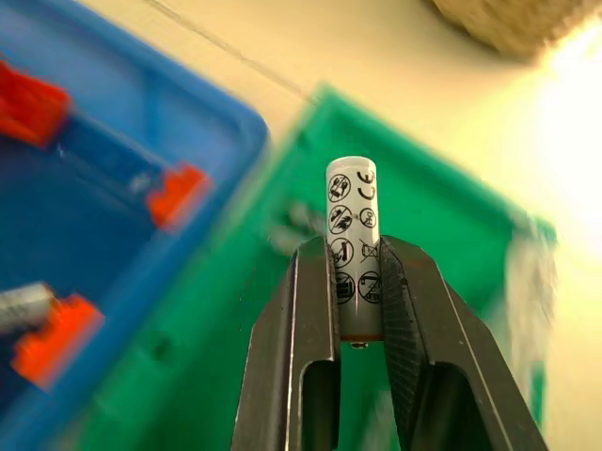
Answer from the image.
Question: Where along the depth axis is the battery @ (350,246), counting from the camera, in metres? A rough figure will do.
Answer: 0.09 metres.

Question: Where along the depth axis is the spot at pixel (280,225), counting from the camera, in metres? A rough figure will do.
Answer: 0.16 metres.

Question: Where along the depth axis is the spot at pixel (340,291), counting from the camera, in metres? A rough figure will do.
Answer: 0.08 metres.

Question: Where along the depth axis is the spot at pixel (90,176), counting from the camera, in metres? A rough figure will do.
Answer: 0.18 metres.

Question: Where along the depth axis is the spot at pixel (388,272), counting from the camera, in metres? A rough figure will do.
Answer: 0.08 metres.

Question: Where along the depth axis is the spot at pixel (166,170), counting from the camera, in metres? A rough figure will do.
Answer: 0.18 metres.

